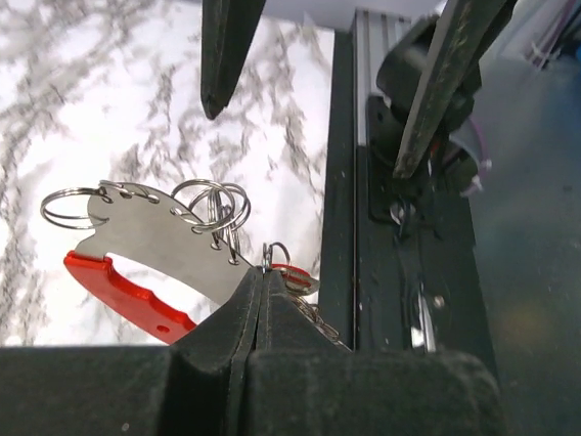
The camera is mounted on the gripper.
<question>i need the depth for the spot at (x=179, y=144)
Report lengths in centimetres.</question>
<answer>43.7</answer>
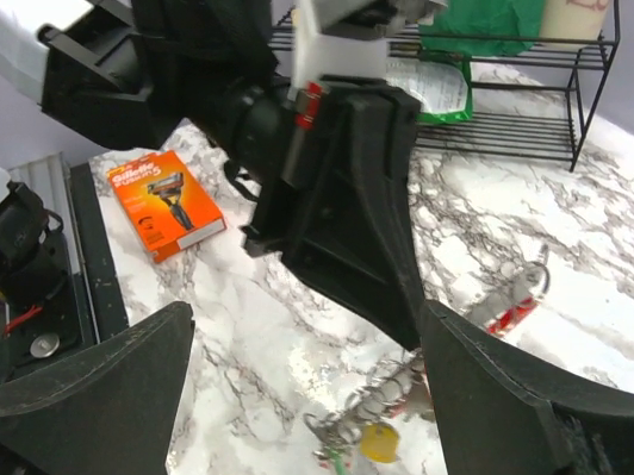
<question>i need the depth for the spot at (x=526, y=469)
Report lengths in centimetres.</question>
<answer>7.2</answer>
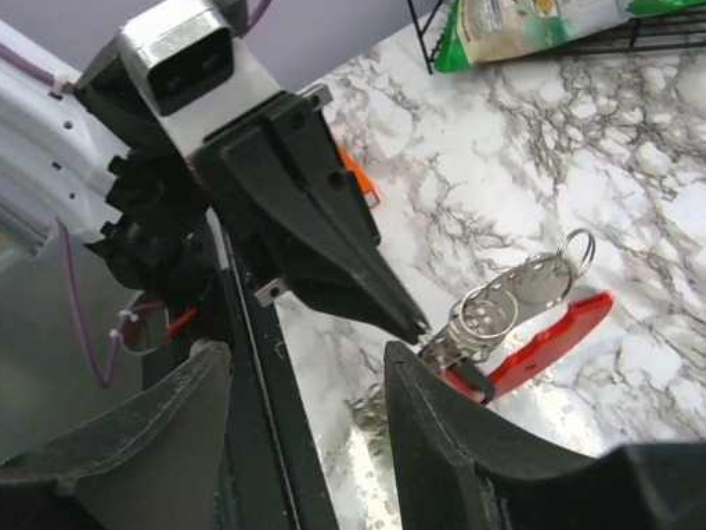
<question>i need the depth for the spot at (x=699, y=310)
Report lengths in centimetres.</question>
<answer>39.6</answer>
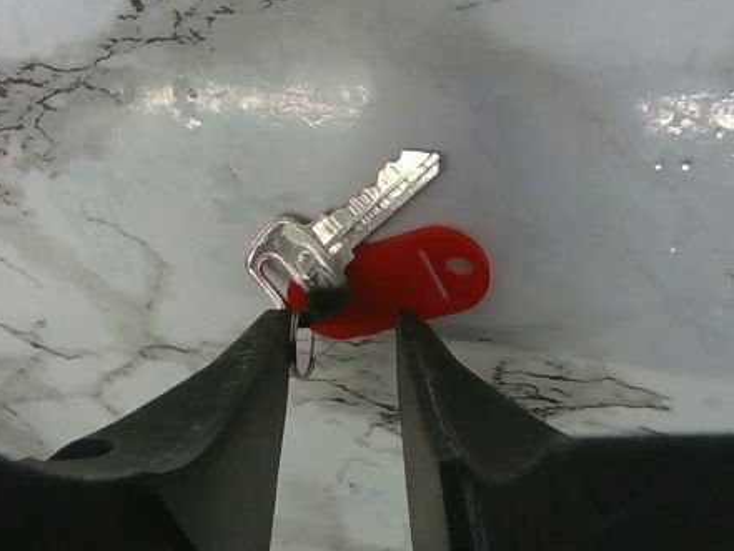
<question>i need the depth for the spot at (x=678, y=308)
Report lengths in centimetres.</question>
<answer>13.4</answer>
